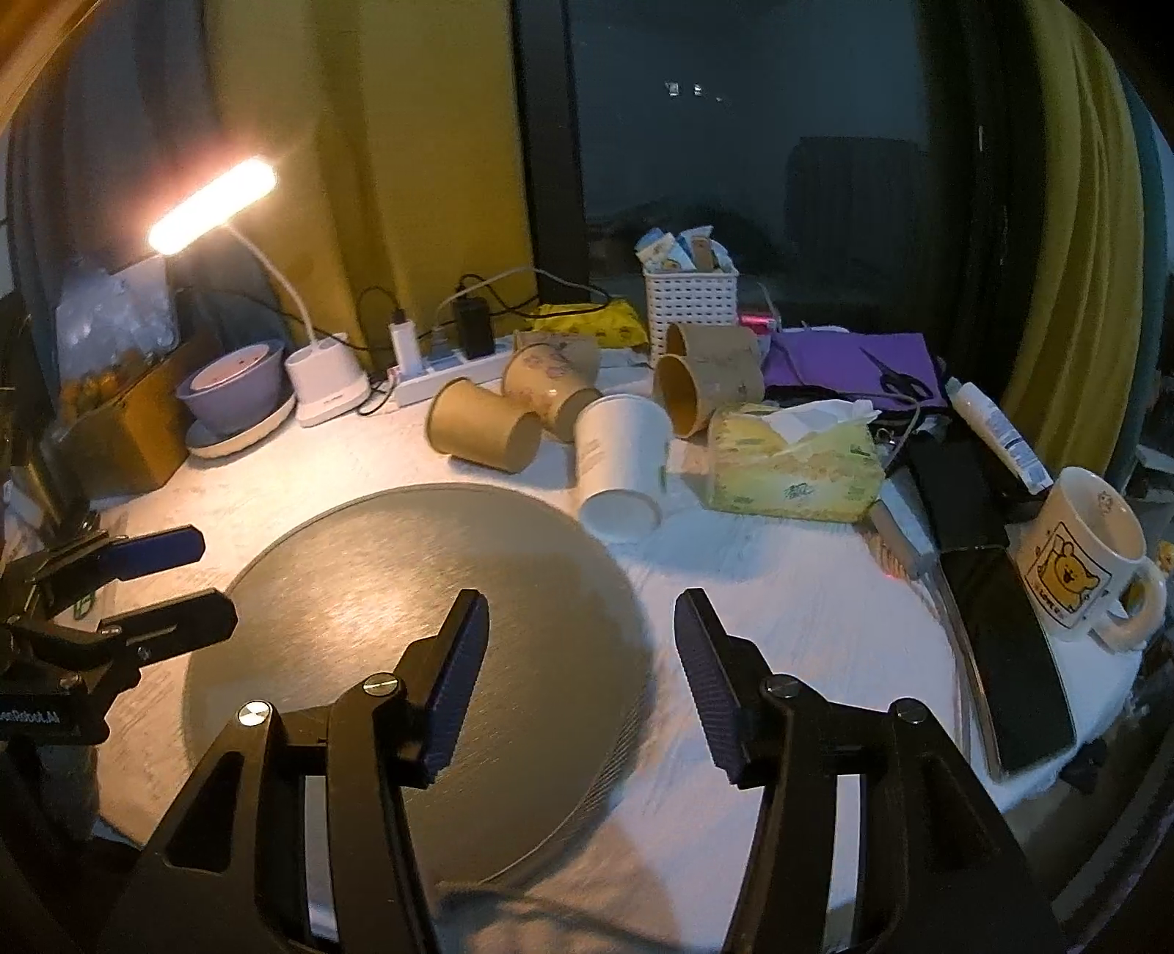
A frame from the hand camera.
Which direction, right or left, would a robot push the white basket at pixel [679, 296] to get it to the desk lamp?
left
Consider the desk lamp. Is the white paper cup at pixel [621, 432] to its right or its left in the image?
right
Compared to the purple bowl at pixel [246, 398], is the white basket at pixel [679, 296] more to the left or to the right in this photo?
right
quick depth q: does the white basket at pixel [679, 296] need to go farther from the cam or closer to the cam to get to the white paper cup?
closer
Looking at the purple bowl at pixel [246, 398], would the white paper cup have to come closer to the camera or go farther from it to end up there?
farther
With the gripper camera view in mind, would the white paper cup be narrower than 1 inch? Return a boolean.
false
